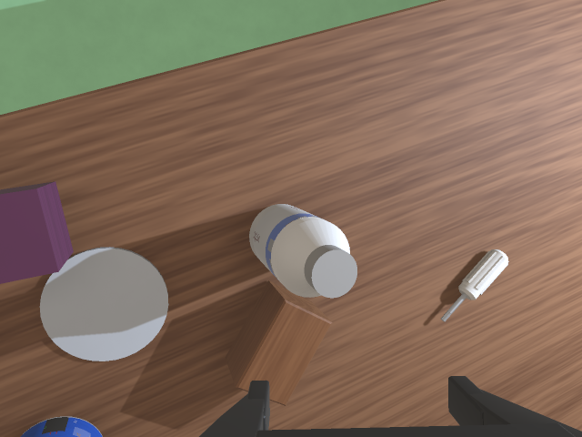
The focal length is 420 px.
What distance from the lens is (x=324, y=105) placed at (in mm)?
352

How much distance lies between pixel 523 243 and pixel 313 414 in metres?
0.280

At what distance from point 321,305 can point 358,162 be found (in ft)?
0.436

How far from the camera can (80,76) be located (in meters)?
0.892

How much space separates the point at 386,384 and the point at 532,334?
18.7cm

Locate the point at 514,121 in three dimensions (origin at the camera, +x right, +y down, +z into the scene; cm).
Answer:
(22.1, -9.6, 41.5)

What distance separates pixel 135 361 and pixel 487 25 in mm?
428

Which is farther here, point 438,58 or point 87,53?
point 87,53

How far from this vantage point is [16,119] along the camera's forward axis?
286mm

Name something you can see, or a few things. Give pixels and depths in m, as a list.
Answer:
- screwdriver [479,278]: 0.412 m
- bottle [303,251]: 0.263 m
- block [32,232]: 0.253 m
- coaster [104,304]: 0.319 m

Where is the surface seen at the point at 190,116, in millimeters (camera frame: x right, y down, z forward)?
(-77, -77, 320)

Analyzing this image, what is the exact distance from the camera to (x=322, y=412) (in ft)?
1.319

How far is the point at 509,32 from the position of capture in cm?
39.6

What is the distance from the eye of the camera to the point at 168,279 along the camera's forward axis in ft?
1.100

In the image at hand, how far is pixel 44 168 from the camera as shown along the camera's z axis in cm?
29.5

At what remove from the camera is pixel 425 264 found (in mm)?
410

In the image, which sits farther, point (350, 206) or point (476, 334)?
point (476, 334)

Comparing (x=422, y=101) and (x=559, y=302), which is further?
(x=559, y=302)
